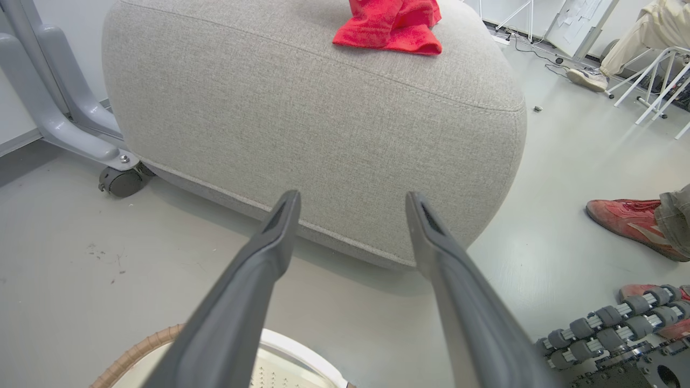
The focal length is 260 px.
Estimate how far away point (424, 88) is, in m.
0.252
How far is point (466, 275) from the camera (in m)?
0.066
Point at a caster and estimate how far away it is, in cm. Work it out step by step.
Position in the image: (121, 181)
Endpoints: (124, 170), (127, 197)
Apparent size = sqrt((127 - 124)^2 + (197 - 170)^2) = 27 px
Physical size: about 4.9 cm
Distance from the camera = focal length * physical size / apparent size = 260 * 4.9 / 27 = 47.2 cm
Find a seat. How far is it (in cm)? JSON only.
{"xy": [302, 108], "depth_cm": 26.6}
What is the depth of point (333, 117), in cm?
26.2
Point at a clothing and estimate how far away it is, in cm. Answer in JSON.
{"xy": [391, 27], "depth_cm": 25.2}
